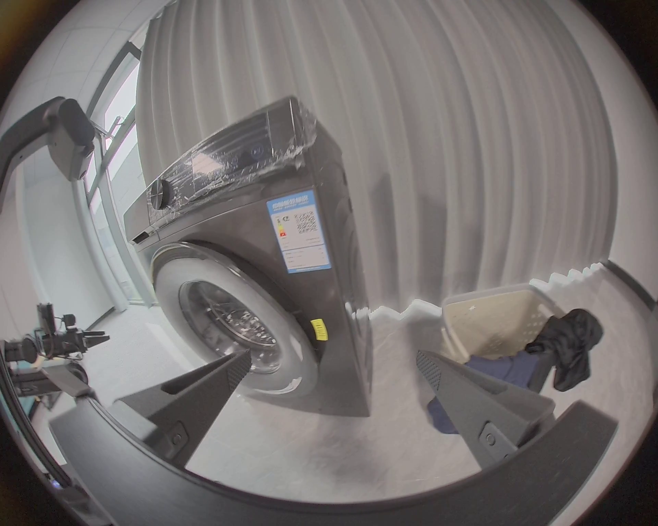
Input: Depth to the point at <312, 321>, please. (in cm) Answer in a sentence.
Output: The camera depth at the point at <312, 321> is 30.7 cm.
Input: Compute the norm of the vector from the point at <390, 361> to the point at <254, 205>. (in cm) Answer in a sentence.
Output: Between the point at <390, 361> and the point at <254, 205>, the distance is 77.9 cm.
Input: Find the distance between the point at <332, 187> and the camera. (in cm) Answer in a sentence.
Output: The estimated depth of the point at <332, 187> from the camera is 28.5 cm.
Input: Let me know the depth of the point at <262, 181>. (in cm) Answer in a sentence.
Output: Measured from the camera, the point at <262, 181> is 21.4 cm away.
Input: What is the Euclidean distance between the point at <312, 321> and the point at <398, 215> in cm? Answer in a sentence.
Output: The vector from the point at <312, 321> to the point at <398, 215> has a length of 59.1 cm.
